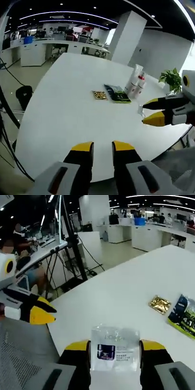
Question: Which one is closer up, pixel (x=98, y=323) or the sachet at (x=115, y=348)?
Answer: The nearer to the camera, of pixel (x=98, y=323) and the sachet at (x=115, y=348), is the sachet at (x=115, y=348).

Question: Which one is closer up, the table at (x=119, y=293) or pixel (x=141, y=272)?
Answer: The nearer to the camera, of the table at (x=119, y=293) and pixel (x=141, y=272), is the table at (x=119, y=293).

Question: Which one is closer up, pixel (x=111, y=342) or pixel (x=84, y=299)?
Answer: The nearer to the camera, of pixel (x=111, y=342) and pixel (x=84, y=299), is pixel (x=111, y=342).

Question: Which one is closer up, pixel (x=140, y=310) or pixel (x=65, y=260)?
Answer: The nearer to the camera, of pixel (x=140, y=310) and pixel (x=65, y=260), is pixel (x=140, y=310).

